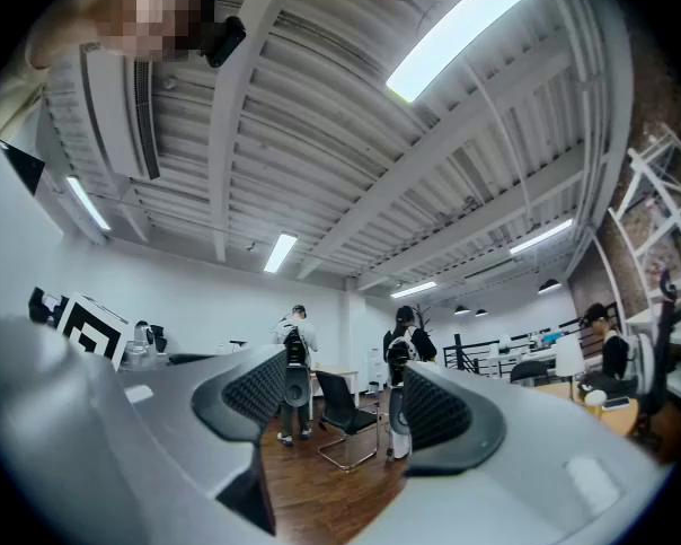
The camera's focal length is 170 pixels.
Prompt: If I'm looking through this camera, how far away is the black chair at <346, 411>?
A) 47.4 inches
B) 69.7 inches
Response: A)

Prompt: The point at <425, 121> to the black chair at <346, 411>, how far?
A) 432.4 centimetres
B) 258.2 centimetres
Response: B)

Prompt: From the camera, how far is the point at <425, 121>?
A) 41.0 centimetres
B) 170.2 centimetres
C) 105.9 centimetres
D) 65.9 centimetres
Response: C)

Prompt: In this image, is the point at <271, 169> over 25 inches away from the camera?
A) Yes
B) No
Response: A)

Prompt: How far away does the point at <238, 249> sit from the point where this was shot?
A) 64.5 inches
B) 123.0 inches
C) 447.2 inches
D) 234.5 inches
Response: B)

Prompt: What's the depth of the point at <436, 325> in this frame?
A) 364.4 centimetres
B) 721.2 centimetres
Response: A)

